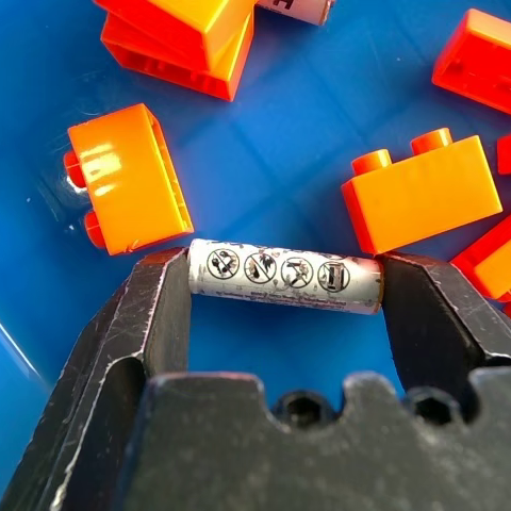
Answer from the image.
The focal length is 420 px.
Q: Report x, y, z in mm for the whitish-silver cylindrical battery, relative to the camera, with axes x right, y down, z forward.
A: (-6, 4, 102)
